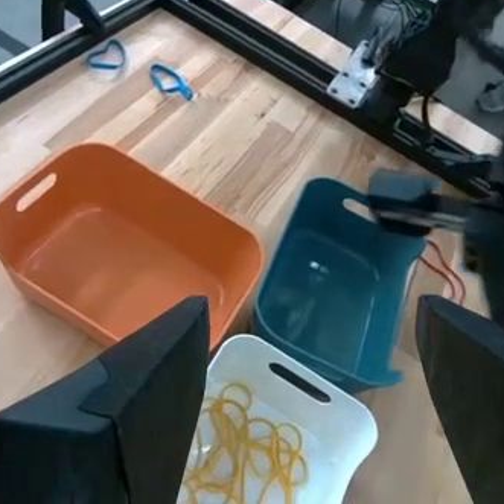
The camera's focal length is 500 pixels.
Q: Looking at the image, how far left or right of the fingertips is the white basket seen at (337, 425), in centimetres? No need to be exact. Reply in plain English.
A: The arm's lateral step to align the jaws with the white basket seen at (337, 425) is 4 cm to the right.
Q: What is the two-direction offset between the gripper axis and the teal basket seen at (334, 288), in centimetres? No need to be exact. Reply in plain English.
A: The alignment correction needed for the teal basket seen at (334, 288) in the tool frame is 5 cm to the right and 19 cm down.
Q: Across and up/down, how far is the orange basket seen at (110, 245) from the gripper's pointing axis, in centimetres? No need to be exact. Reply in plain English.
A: To center the orange basket seen at (110, 245) on the tool axis, the gripper moves 17 cm to the left and 12 cm down.
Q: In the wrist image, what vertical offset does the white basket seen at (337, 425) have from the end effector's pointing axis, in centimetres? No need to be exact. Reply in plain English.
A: To line the gripper up with the white basket seen at (337, 425) in its own frame, it must move 24 cm down.
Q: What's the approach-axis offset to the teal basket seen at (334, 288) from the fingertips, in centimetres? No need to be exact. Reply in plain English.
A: Along the gripper's pointing direction, the teal basket seen at (334, 288) lies ahead of the fingertips by 40 cm.
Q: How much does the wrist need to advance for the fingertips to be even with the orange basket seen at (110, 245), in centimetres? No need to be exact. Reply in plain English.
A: The remaining forward travel before the fingers are even with the orange basket seen at (110, 245) is 35 cm.
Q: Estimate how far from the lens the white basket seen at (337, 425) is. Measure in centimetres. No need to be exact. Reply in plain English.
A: In camera coordinates, the white basket seen at (337, 425) has a depth of 41 cm.
